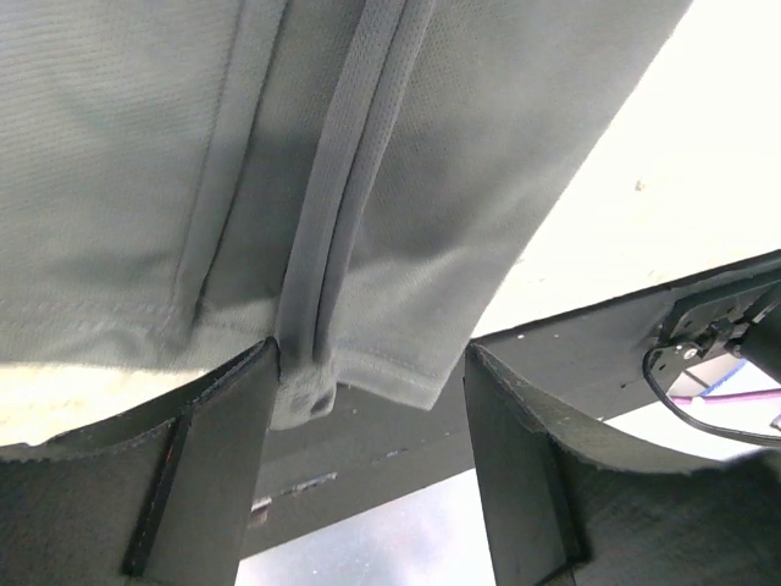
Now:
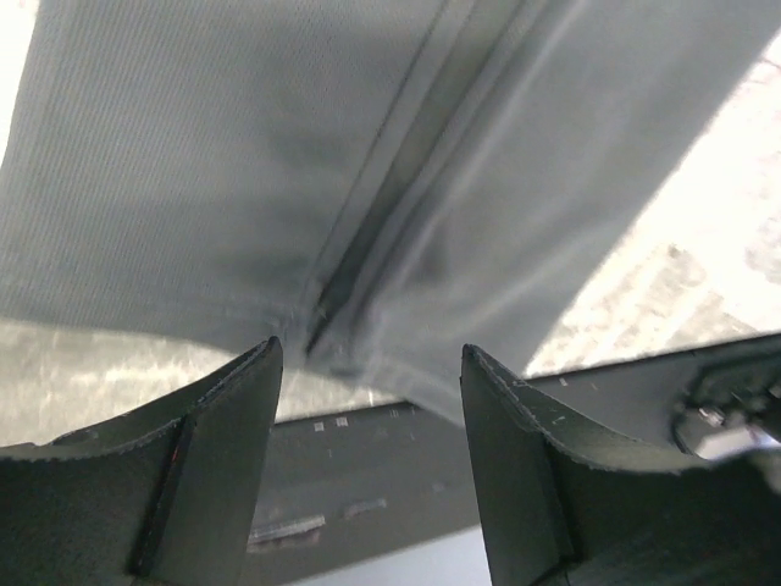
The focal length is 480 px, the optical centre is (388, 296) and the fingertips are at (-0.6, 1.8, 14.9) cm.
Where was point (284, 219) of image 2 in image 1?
[123, 209]
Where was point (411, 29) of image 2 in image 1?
out of view
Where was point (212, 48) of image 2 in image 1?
out of view
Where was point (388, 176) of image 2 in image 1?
[253, 138]
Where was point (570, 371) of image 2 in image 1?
[526, 323]
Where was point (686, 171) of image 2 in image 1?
[646, 85]
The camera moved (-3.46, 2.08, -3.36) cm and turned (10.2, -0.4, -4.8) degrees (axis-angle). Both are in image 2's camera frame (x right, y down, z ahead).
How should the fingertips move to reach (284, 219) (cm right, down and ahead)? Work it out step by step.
In image 1: (123, 209)
Lens distortion: small
Without the rotation = (123, 209) rotated by (-10.2, 0.4, 4.8) degrees = (137, 274)
Parallax in x = 137 − 284 = -147 px
Pixels from centre = 137 − 388 = -251 px
Depth = (focal length × move right − pixels from centre × move ahead) ÷ parallax = (480 × (-3.46) − (-251) × (-3.36)) ÷ (-147) = (-1660.8 − 843.36) ÷ (-147) = -2504.16 ÷ (-147) = 17.0 cm
Right of the camera = (x − centre x) × depth ÷ focal length = (284 − 388) × 17.0 ÷ 480 = -3.7 cm
Down from the camera = (y − centre y) × depth ÷ focal length = (219 − 296) × 17.0 ÷ 480 = -2.7 cm
From the fingertips = (right, down, depth) − fingertips = (-3.7, -2.7, 17.0) − (-0.6, 1.8, 14.9) = (-3.1, -4.5, 2.1) cm
Between the fingers? no
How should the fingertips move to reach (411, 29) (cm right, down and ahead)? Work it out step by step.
In image 1: out of view, so can't triangulate
Depth by eye ≈ 15.1 cm
Right of the camera = (x − centre x) × depth ÷ focal length = (411 − 388) × 15.1 ÷ 480 = 0.7 cm
Down from the camera = (y − centre y) × depth ÷ focal length = (29 − 296) × 15.1 ÷ 480 = -8.4 cm
From the fingertips = (right, down, depth) − fingertips = (0.7, -8.4, 15.1) − (-0.6, 1.8, 14.9) = (1.3, -10.2, 0.2) cm
Between the fingers? no
